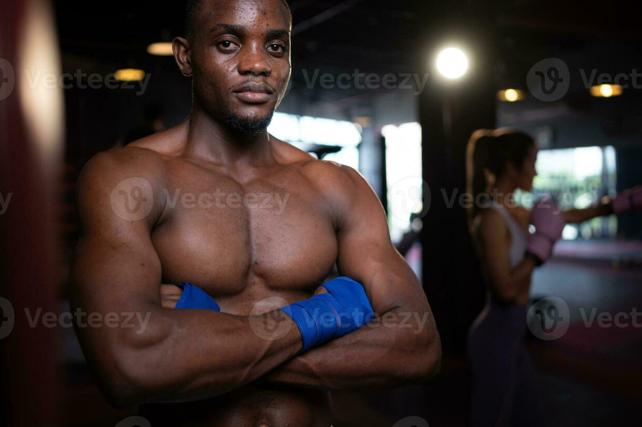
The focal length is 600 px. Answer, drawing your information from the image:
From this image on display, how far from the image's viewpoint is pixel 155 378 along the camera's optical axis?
3.30ft

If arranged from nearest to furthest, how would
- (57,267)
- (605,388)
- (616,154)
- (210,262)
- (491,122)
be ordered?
(210,262) < (57,267) < (605,388) < (491,122) < (616,154)

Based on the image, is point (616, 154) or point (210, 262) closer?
point (210, 262)

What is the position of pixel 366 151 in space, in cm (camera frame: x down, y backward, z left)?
(-185, -1771, -134)

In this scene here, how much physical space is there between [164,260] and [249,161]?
0.34 m

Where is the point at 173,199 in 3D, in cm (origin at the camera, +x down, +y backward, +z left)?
(-3, -124, 31)

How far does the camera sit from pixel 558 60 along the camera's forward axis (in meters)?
11.2

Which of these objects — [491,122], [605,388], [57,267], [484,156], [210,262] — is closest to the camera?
[210,262]

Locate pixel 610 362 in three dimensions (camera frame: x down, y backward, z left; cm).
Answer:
(132, -537, -258)

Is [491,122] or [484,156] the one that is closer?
[484,156]

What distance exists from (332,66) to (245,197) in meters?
9.92

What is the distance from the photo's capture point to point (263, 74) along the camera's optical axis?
124 centimetres

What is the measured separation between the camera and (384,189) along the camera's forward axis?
276 inches

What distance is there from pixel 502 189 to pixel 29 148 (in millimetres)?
2238

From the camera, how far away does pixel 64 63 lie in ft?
24.0

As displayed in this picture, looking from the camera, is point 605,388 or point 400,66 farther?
point 400,66

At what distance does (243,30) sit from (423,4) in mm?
4561

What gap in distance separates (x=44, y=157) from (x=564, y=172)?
15.7 m

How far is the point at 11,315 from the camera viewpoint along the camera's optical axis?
108 centimetres

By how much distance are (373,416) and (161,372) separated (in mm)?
3312

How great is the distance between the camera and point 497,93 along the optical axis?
5.91 meters

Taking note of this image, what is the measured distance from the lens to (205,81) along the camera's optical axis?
4.20 feet

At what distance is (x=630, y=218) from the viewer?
15.3m
